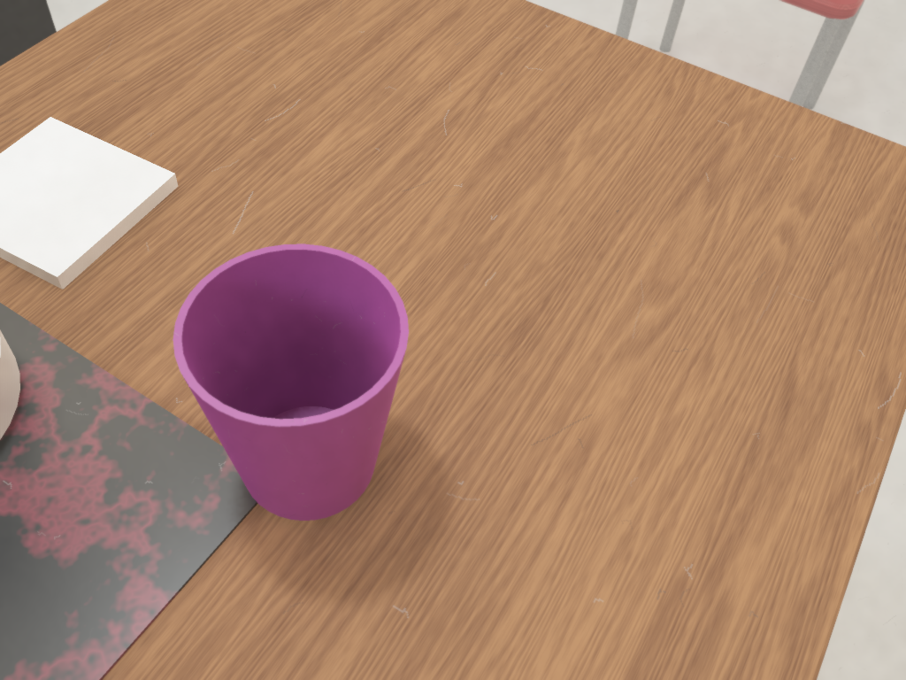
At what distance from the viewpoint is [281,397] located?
1.339 feet

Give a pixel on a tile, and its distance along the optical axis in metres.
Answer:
(71, 199), 0.485 metres

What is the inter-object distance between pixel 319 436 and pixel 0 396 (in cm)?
17.1

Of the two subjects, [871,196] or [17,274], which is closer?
[17,274]

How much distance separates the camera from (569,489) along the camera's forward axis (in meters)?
0.41

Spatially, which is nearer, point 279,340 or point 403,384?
point 279,340

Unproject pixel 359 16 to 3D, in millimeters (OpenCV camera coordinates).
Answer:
(-66, -229, 628)

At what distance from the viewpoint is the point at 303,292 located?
1.208 ft

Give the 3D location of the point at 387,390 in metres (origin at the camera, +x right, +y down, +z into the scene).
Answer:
(-0.024, 0.018, 0.322)

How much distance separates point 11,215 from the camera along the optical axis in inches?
18.71

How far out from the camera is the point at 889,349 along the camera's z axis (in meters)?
0.47

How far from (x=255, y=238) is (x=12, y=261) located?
125mm

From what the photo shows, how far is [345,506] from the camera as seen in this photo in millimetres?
389

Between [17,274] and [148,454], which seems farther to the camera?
[17,274]

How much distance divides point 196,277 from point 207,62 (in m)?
0.19

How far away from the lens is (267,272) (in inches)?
14.04

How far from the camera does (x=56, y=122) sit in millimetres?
523

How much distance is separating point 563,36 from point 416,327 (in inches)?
11.28
